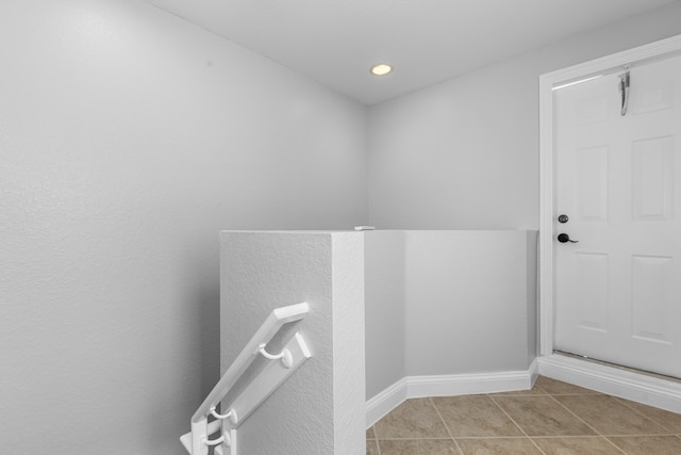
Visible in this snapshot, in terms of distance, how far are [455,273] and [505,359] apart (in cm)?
67

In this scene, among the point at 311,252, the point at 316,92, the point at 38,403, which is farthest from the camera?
the point at 316,92

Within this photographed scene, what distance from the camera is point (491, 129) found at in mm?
2498

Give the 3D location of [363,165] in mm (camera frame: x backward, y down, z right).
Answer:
(-3240, -618, 229)

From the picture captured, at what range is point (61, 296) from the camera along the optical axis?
58.9 inches

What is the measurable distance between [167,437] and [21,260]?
1.19 metres

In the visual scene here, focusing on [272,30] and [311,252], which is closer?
[311,252]

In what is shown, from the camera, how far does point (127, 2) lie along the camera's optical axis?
1.71m

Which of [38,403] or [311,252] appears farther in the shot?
[38,403]

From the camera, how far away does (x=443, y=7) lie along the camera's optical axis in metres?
1.83

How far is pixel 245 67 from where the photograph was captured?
224cm

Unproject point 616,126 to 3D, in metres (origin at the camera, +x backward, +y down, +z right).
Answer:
(-2.04, -0.64, 1.74)

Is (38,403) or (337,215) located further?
(337,215)

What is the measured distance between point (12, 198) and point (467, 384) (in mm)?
2587

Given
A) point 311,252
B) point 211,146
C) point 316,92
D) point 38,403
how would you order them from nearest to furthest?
point 311,252 → point 38,403 → point 211,146 → point 316,92

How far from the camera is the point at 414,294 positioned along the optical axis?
2049 mm

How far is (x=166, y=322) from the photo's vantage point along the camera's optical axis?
6.00 feet

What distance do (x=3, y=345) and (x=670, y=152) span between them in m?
3.47

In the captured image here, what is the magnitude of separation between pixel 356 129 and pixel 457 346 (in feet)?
6.95

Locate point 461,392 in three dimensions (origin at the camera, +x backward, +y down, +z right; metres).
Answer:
(-2.07, 1.06, 0.77)

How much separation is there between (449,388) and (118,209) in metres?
2.19

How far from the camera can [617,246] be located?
2.05 meters

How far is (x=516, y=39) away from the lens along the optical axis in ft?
7.11
